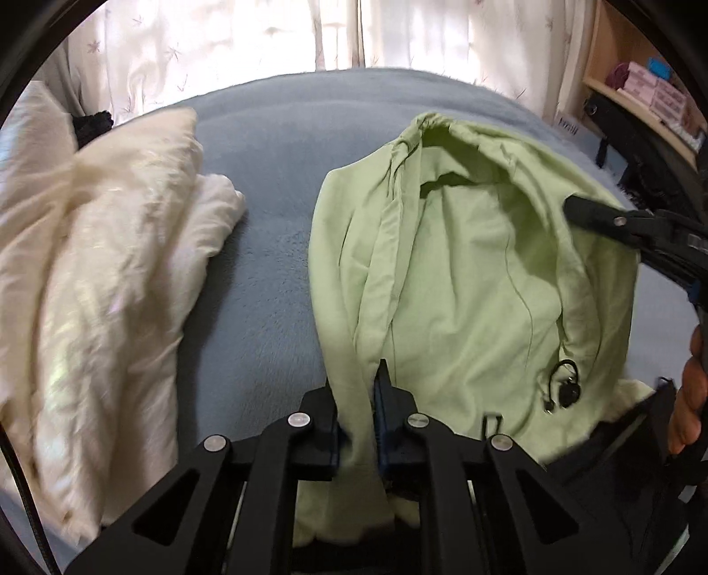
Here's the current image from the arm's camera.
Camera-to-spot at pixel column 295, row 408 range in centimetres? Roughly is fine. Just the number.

15

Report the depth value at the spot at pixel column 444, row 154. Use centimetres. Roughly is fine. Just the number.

19

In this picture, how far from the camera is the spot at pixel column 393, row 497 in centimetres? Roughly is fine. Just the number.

9

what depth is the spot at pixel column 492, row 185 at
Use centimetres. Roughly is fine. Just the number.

19

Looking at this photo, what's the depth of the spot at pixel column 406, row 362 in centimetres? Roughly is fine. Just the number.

13

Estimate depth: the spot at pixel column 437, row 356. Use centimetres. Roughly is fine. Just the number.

13

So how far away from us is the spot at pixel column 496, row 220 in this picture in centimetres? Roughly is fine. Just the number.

18

